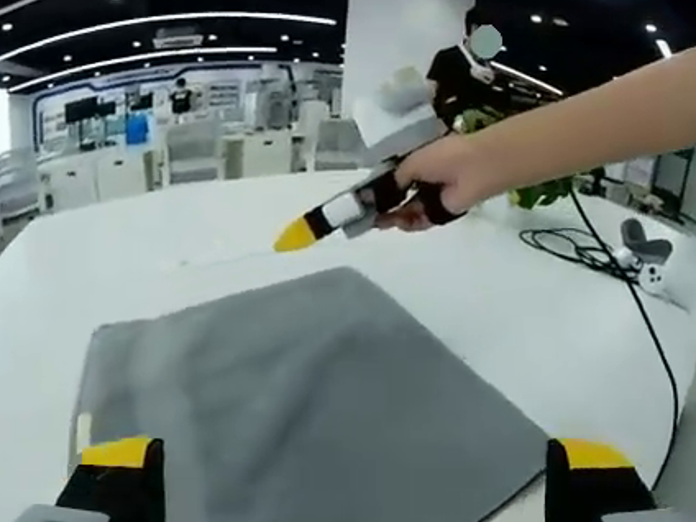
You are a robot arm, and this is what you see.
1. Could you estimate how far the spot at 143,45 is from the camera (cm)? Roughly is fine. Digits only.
434
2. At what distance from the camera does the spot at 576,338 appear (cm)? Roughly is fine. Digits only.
36
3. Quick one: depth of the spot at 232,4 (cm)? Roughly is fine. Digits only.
386
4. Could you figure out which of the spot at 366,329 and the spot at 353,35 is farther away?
spot at 353,35
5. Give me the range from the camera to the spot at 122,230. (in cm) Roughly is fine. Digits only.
64
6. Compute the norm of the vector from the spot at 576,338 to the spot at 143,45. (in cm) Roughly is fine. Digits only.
674
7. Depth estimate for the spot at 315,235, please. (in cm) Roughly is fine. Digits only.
33
